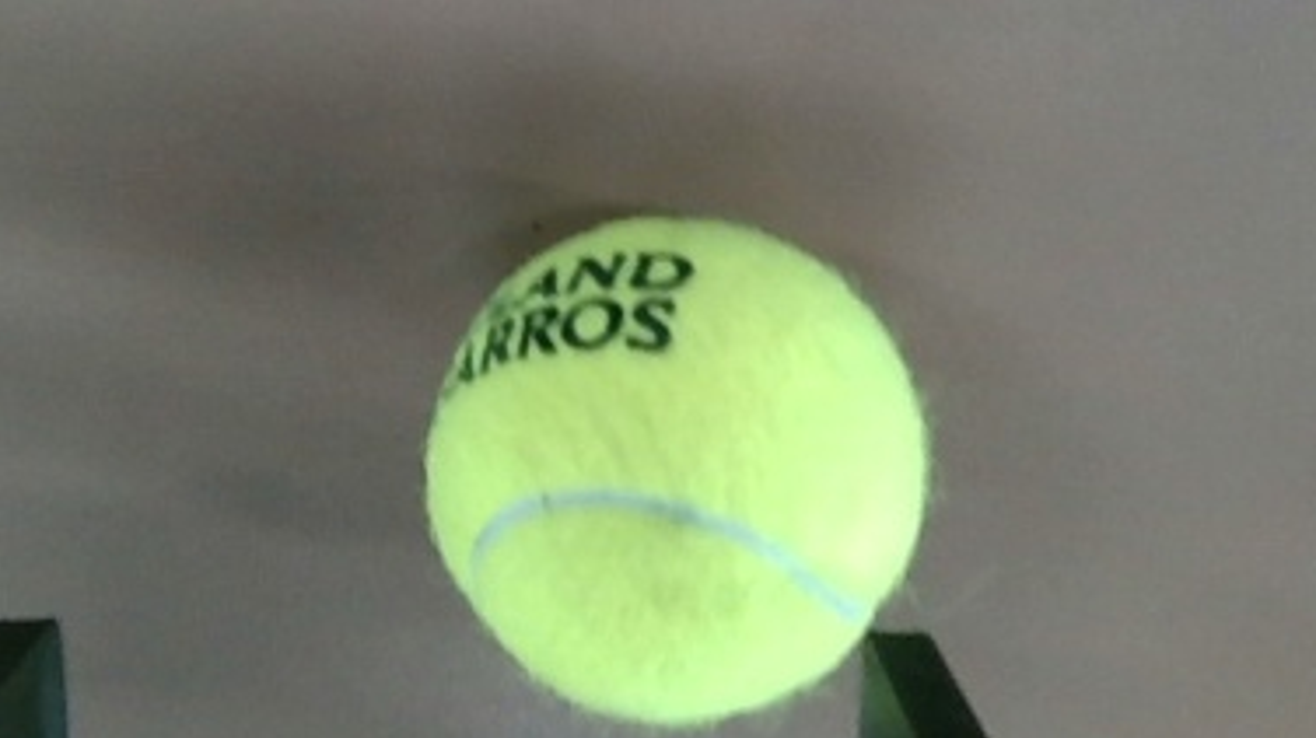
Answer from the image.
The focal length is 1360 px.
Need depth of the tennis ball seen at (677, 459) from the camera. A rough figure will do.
16 cm
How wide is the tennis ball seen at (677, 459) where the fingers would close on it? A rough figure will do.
6 cm
